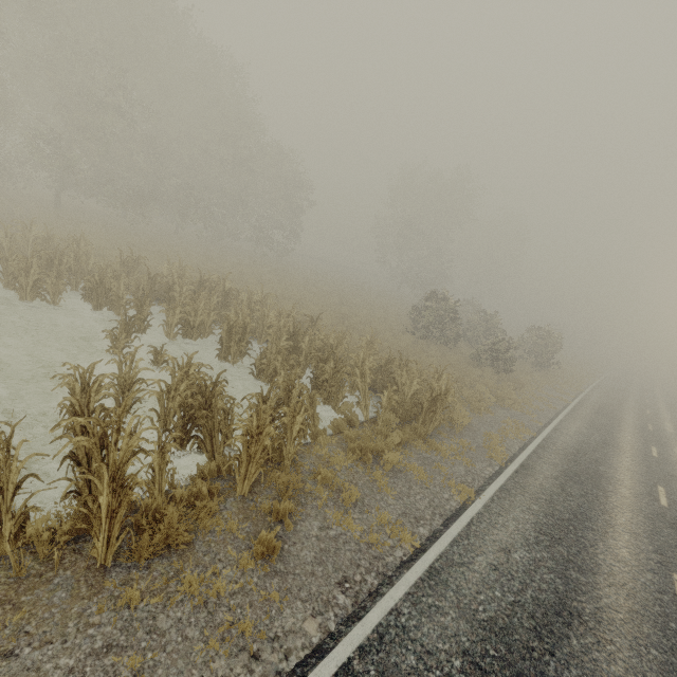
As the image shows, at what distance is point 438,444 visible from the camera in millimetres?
9625

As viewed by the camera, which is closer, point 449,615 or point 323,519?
point 449,615

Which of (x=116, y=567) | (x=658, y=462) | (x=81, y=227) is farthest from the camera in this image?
(x=81, y=227)

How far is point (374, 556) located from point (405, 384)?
6.18m

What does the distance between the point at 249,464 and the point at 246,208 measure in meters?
32.1

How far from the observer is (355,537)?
5.89 metres

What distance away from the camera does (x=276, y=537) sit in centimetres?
540

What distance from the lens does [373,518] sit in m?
6.45

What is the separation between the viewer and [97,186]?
24.5 m

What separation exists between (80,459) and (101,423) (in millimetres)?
1122

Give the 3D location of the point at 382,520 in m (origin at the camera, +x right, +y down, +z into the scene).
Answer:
(0.82, 3.43, 6.36)

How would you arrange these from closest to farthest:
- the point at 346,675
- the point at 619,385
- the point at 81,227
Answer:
1. the point at 346,675
2. the point at 81,227
3. the point at 619,385

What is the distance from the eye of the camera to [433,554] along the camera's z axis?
231 inches

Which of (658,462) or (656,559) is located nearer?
(656,559)

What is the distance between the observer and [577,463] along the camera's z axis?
37.4 feet

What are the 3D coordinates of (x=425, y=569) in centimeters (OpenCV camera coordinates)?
(142, 377, 552)

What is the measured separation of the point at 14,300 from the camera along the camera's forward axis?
11406mm

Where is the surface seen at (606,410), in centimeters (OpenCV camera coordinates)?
(1615, 436, 2039)

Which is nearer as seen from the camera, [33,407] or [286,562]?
[286,562]

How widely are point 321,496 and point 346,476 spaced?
0.96 meters

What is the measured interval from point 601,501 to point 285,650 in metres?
9.58
